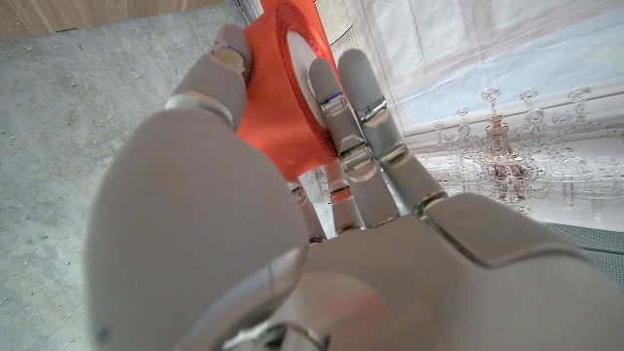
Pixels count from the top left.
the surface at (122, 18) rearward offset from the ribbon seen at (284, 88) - 51.6 cm
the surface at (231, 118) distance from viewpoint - 7.6 cm
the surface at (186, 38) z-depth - 73.8 cm
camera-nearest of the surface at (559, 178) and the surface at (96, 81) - the surface at (559, 178)
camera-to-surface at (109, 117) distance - 61.8 cm
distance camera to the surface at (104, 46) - 61.4 cm
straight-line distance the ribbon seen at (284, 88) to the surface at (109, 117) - 76.5 cm
